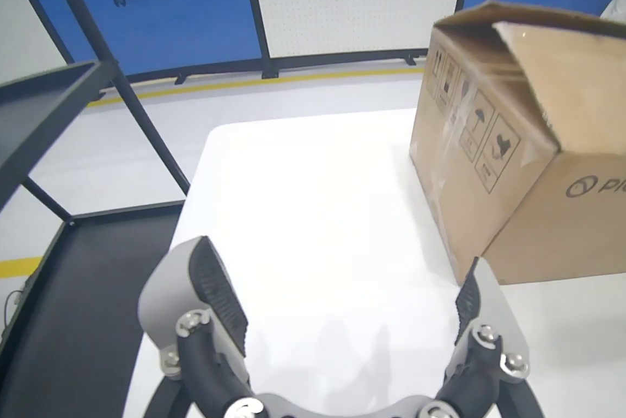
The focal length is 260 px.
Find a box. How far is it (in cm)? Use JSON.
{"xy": [546, 149], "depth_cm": 14.3}
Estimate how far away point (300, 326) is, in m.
0.250
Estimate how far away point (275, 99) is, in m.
1.803
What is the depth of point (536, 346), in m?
0.233
